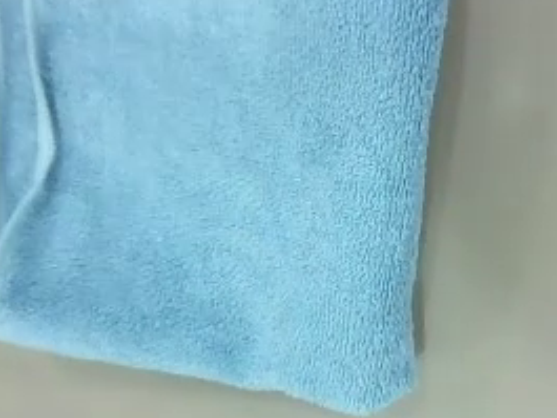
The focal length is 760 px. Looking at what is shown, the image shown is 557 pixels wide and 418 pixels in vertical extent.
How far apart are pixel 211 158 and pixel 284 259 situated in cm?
4.6

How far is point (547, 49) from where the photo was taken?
0.816 ft

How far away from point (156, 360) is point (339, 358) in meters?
0.073

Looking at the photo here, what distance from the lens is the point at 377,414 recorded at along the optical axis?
290mm

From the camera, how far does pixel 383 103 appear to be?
0.806ft

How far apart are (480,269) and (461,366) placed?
3.9cm

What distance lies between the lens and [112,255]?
0.295 m

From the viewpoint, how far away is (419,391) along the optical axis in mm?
284

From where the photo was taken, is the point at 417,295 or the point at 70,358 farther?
the point at 70,358

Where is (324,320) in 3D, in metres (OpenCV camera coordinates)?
(0.016, 0.040, 0.271)

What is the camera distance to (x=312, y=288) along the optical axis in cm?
27.3

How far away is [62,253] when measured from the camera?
295mm

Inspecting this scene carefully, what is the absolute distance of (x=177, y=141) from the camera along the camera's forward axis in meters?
0.281

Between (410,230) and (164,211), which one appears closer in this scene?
(410,230)

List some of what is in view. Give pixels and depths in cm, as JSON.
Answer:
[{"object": "folded pale blue towel", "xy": [223, 122], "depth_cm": 27.3}]

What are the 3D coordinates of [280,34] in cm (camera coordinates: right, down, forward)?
(0.0, -5.8, 25.0)

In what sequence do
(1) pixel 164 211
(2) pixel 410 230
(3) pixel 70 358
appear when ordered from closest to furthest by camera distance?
(2) pixel 410 230
(1) pixel 164 211
(3) pixel 70 358

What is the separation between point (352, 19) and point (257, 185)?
0.229ft
